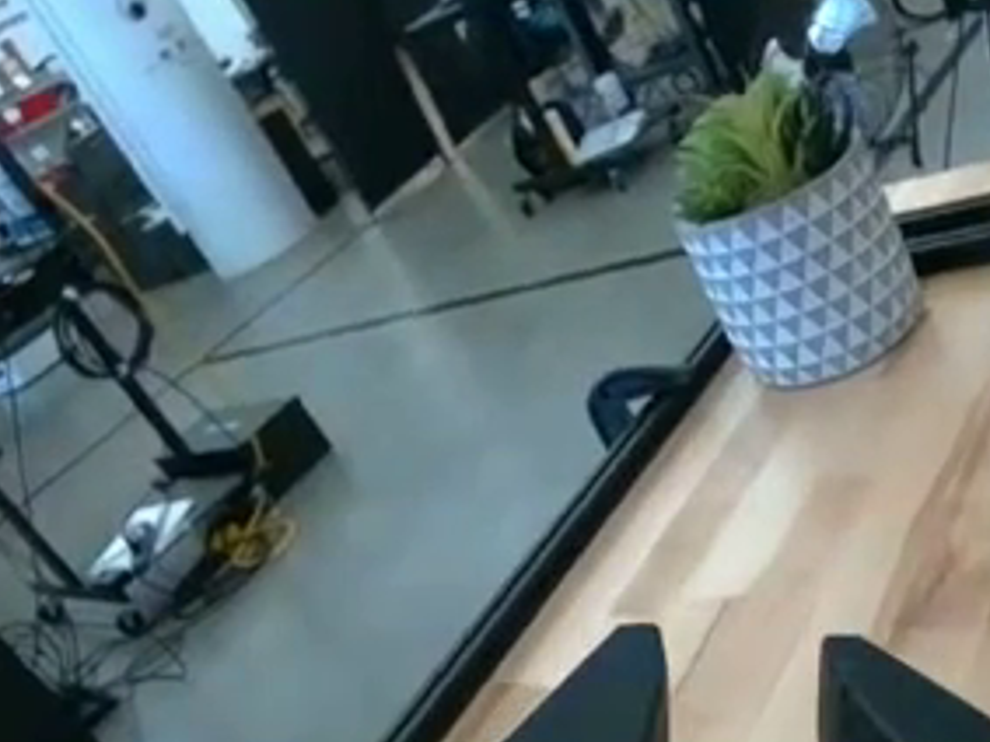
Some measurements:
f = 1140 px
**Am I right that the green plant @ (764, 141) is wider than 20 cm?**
No

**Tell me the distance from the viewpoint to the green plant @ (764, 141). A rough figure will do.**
70 cm

